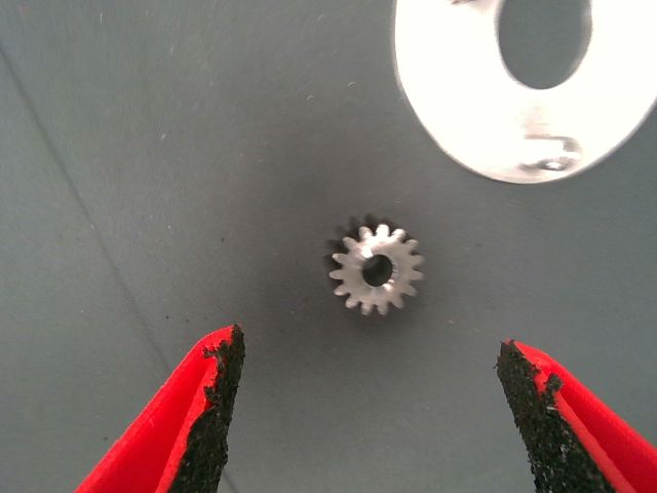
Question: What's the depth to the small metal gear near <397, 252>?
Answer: Roughly 6.9 inches

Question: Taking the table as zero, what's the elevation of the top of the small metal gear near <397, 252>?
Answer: Roughly 0.9 inches

